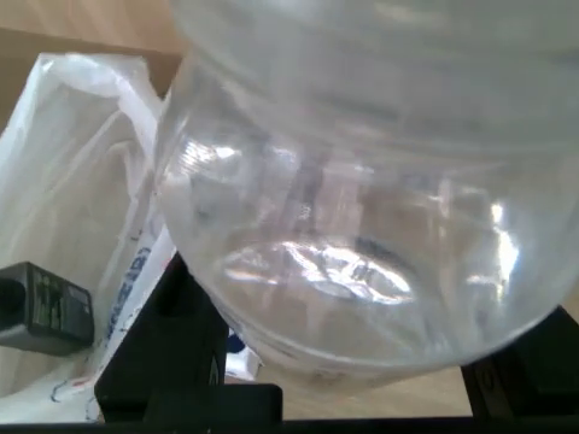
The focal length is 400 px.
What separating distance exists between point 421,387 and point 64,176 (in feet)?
1.423

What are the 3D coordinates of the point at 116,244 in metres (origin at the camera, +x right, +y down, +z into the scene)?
(-0.198, 0.031, 0.451)

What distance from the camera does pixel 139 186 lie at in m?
0.482

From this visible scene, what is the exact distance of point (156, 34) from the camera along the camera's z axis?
57.2cm

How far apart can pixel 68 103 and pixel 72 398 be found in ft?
0.949

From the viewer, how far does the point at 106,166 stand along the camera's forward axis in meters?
0.485

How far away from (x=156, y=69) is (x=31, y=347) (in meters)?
0.418

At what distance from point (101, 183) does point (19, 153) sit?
0.131 m

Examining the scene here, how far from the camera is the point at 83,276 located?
1.428ft

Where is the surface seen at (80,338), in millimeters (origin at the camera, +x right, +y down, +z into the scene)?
(-203, 117, 382)

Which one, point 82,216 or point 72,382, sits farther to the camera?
point 82,216

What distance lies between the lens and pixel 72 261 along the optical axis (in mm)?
443

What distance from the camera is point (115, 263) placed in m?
0.439

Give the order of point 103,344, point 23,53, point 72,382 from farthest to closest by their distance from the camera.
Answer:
point 23,53 → point 103,344 → point 72,382

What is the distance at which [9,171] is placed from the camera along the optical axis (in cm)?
34.3

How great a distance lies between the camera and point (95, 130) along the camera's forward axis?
456 mm

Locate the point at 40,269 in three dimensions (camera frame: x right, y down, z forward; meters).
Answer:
(-0.224, 0.047, 0.355)

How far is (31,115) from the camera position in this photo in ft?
1.197

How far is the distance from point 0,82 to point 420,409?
2.395 ft

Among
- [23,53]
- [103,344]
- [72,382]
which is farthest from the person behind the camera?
[23,53]

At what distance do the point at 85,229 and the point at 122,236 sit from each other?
0.152ft

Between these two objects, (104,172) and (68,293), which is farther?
(104,172)

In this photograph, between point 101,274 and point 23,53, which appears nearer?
point 101,274
